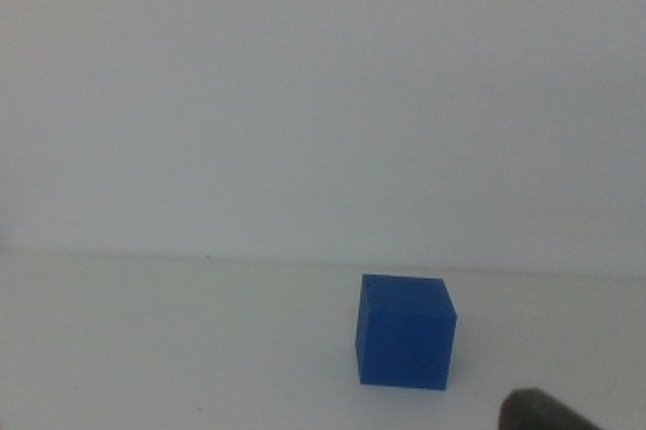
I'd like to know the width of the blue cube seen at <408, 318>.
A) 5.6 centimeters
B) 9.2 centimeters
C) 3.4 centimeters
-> A) 5.6 centimeters
